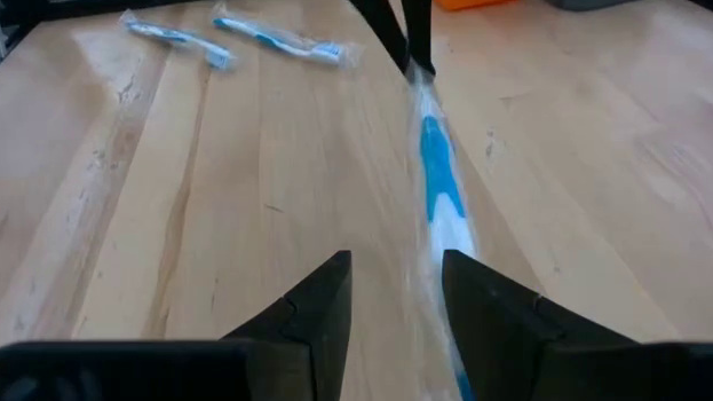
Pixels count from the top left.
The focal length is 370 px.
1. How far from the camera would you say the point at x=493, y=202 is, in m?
Around 0.218 m.
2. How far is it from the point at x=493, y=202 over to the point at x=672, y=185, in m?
Somewhere around 0.107 m.
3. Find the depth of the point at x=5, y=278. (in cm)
Roughly 20.7 cm.
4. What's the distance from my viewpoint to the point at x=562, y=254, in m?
The point at x=562, y=254 sits about 0.190 m away.
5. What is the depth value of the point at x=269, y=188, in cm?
Roughly 23.9 cm from the viewpoint.
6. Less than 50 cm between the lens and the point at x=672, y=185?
yep
